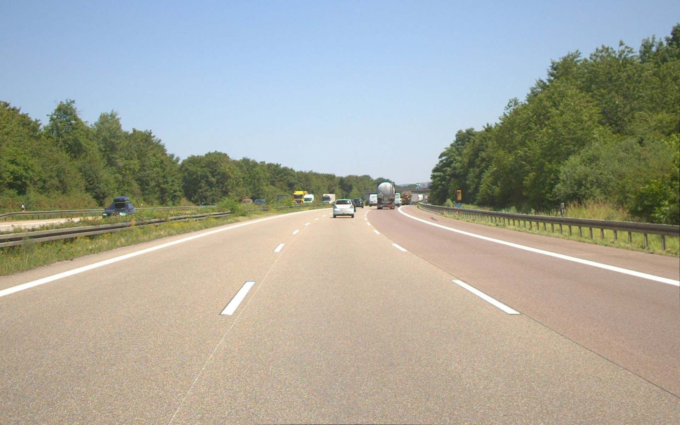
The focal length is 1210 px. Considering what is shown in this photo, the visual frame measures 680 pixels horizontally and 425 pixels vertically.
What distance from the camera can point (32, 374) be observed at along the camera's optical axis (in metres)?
10.7

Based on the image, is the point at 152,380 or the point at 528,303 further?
the point at 528,303

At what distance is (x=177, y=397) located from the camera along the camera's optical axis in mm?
9383

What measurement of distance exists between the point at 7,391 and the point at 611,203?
63.7 m

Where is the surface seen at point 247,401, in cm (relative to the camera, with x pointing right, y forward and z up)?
(-69, 919, -145)

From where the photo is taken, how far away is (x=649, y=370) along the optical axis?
1089 cm

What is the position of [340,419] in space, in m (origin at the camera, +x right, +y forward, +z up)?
(0.02, 8.57, -1.48)

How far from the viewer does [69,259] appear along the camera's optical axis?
3068 centimetres

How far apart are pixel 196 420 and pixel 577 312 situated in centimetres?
895

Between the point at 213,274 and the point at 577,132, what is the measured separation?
191 ft

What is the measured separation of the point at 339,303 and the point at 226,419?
9554 mm

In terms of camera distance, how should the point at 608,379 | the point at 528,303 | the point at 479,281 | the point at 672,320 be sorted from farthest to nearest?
the point at 479,281
the point at 528,303
the point at 672,320
the point at 608,379

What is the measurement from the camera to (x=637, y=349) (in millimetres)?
12500

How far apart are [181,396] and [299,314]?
6899 millimetres

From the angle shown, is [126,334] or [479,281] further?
[479,281]

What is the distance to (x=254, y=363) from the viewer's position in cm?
1138

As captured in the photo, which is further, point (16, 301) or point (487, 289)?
point (487, 289)

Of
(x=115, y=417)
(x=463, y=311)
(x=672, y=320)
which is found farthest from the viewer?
(x=463, y=311)

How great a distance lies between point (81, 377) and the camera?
10.4 m

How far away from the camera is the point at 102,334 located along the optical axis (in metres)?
14.0

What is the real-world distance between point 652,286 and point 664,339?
8119mm

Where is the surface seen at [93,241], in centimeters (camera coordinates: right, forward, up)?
(-719, 3574, -98)

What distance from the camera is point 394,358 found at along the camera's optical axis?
38.3ft
